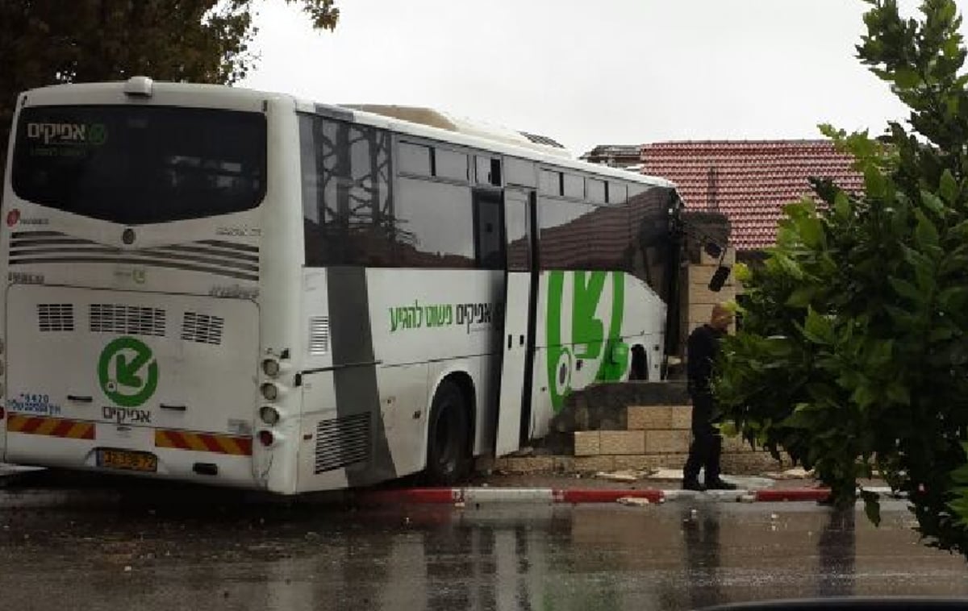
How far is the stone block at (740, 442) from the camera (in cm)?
1728.1
